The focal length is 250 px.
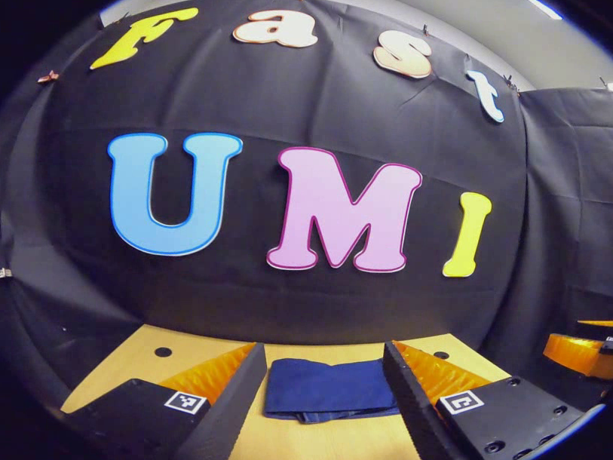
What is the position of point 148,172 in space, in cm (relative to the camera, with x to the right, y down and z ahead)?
(-37.3, -15.4, 46.3)

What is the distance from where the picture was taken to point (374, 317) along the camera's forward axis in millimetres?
628

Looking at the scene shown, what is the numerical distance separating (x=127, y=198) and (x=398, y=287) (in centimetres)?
75.6

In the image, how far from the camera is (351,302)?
0.608 metres

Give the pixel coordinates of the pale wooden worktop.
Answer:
[310,458]

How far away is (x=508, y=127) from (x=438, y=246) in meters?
0.737

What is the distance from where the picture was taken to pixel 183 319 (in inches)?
22.92

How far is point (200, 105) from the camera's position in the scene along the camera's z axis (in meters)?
0.478

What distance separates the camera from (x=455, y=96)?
626 millimetres

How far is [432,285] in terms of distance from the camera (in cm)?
63.9

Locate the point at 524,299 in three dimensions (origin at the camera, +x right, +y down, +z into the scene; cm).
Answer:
(83.3, 29.9, 60.7)

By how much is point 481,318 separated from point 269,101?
107.7 centimetres

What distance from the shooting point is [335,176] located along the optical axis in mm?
548

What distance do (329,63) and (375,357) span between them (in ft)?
3.313

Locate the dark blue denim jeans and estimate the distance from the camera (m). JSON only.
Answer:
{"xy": [329, 391], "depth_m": 0.444}

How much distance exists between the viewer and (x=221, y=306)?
572mm
